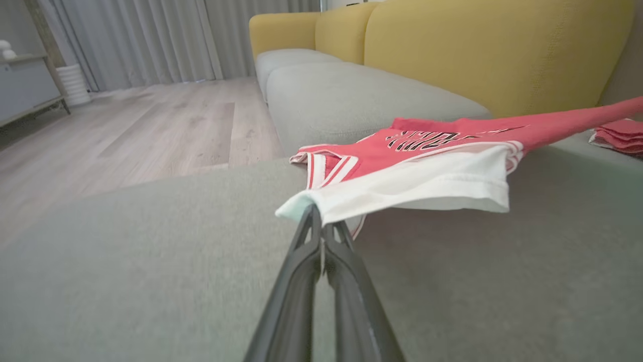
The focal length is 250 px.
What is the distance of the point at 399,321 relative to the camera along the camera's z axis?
159 millimetres

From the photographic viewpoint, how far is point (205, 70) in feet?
10.090

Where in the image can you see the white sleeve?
(427, 186)

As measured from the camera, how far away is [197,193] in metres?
0.302

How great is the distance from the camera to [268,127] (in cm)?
158.0

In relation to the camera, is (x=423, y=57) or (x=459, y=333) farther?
(x=423, y=57)

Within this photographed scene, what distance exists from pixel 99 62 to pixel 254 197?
151.24 inches

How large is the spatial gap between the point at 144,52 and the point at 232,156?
2.723 m

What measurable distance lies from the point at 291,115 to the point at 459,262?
680 mm

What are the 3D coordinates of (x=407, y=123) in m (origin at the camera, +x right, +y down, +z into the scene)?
(0.146, -0.114, 0.414)

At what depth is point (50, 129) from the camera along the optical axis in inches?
68.61

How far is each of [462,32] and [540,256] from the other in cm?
88.1

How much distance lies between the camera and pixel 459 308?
16.4cm

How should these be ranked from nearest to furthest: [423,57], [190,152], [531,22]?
[531,22] → [423,57] → [190,152]

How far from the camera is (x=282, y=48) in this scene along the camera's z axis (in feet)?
8.048

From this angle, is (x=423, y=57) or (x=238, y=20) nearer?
(x=423, y=57)

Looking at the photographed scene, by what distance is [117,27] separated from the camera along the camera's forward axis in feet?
8.675

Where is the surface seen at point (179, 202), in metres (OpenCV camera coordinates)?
(-0.166, 0.013, 0.285)
